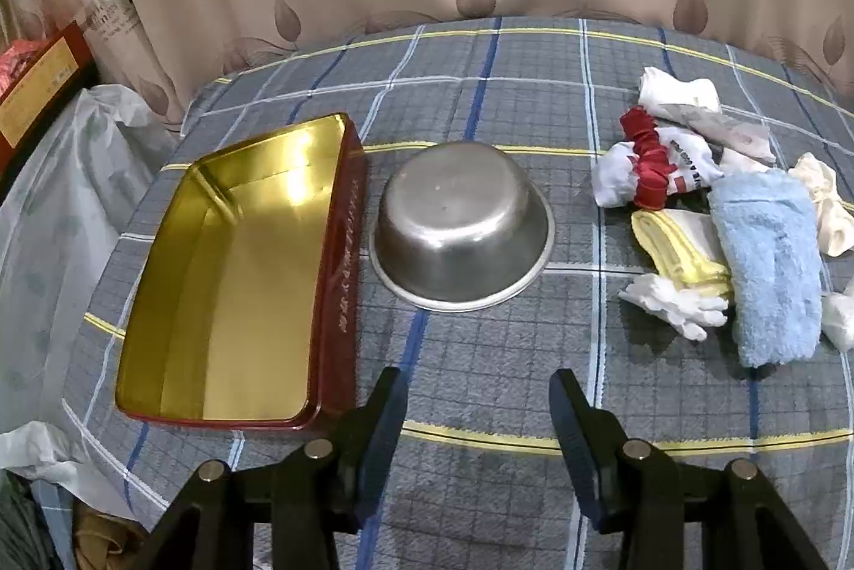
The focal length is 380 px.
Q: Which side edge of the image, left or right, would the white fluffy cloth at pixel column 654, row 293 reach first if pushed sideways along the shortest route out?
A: Right.
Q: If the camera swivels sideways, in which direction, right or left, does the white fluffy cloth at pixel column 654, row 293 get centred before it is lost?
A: Right.
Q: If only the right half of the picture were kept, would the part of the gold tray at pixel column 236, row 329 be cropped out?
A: Yes.
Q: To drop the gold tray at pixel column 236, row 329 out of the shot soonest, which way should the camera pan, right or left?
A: Right.
